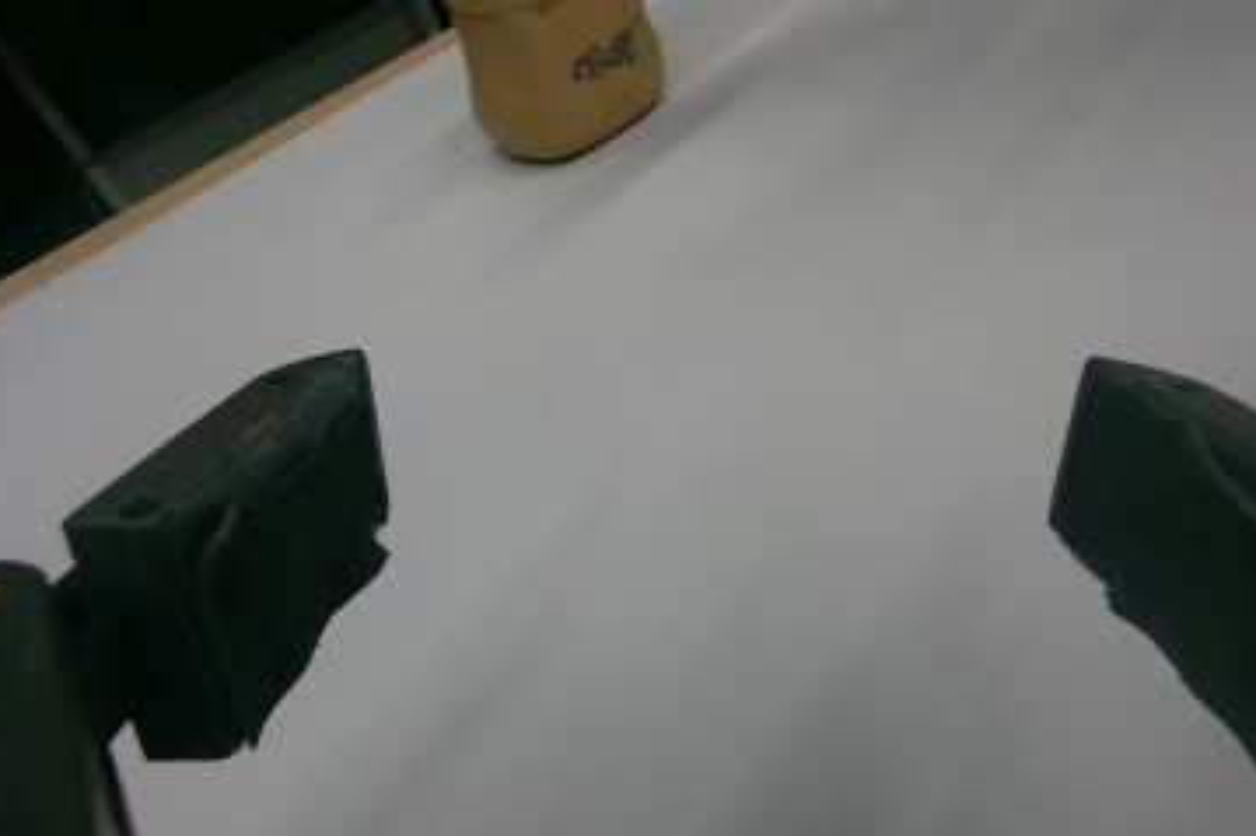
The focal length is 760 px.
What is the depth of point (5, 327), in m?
0.326
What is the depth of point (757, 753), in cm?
13.6
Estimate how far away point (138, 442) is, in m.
0.244
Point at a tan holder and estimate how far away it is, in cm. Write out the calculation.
Pixel: (565, 61)
Edges: (470, 80), (662, 80)
Size in pixels = 662 - 470 = 192 px
Physical size ≈ 8.0 cm
Depth = focal length × physical size / size in pixels = 760 × 8.0 / 192 = 31.7 cm
